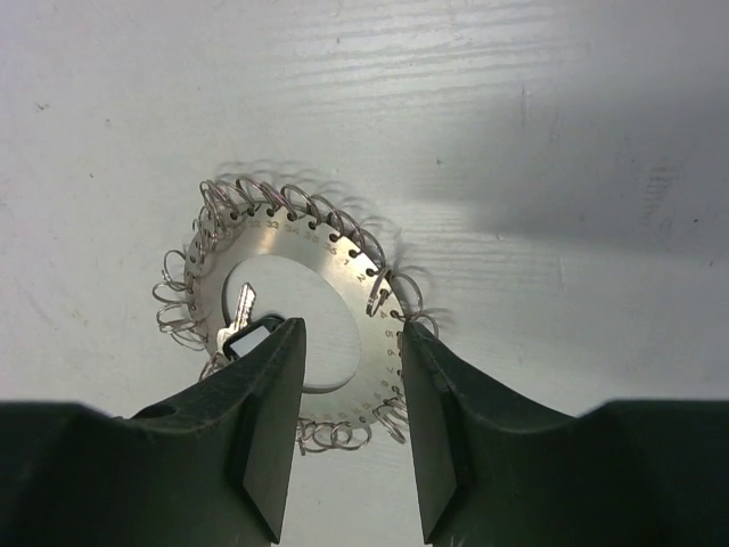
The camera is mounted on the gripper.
depth to the black-tagged key located at <246, 339>: 0.253 m
gripper tip distance to the small key located at <246, 296>: 0.115 m
lateral move to align with the black-tagged key located at <246, 339>: Left 0.062 m
